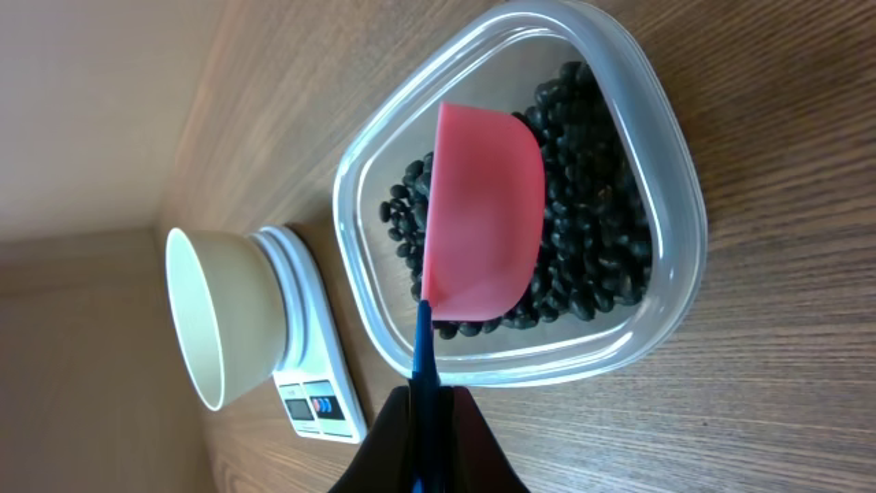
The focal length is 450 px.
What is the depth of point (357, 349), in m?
0.389
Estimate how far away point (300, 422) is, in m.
0.477
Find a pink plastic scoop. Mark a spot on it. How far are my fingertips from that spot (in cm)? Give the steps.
Where the fingertips would meet: at (432, 408), depth ≈ 9.5 cm
Pink plastic scoop: at (479, 226), depth ≈ 12.7 cm
Ahead = object depth − fingertip depth = 12.7 − 9.5 = 3.2 cm
Right of the fingertips ≈ 1.3 cm
Down from the fingertips ≈ -4.0 cm
Straight-line distance = √(ahead² + right² + down²) = √(3.2² + 1.3² + (-4.0)²) = 5.3 cm
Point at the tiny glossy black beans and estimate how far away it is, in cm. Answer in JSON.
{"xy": [589, 193], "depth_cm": 15.0}
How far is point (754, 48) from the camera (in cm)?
14.8
